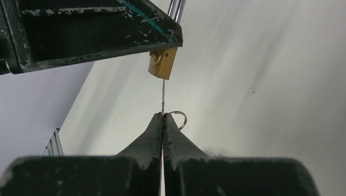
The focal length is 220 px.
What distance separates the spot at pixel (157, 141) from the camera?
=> 95 mm.
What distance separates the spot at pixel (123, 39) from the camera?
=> 117 mm.
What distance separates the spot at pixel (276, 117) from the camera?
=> 232 mm.
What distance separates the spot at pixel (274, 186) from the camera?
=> 32 mm.
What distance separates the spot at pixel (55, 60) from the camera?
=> 99 mm.
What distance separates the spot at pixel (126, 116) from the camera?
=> 436 mm.
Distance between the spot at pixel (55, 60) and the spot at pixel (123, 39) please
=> 36 mm.
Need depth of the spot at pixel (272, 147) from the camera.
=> 226 mm.
